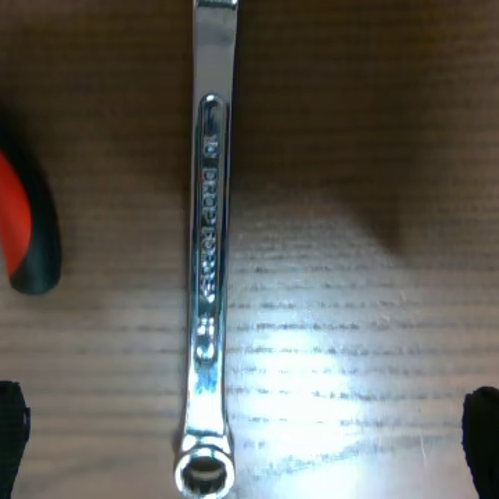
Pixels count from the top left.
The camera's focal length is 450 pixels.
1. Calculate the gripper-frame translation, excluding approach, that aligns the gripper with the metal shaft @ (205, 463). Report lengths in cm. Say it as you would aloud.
One centimetre to the left, then five centimetres down.
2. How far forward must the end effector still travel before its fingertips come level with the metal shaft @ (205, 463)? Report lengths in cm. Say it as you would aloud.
Two centimetres.
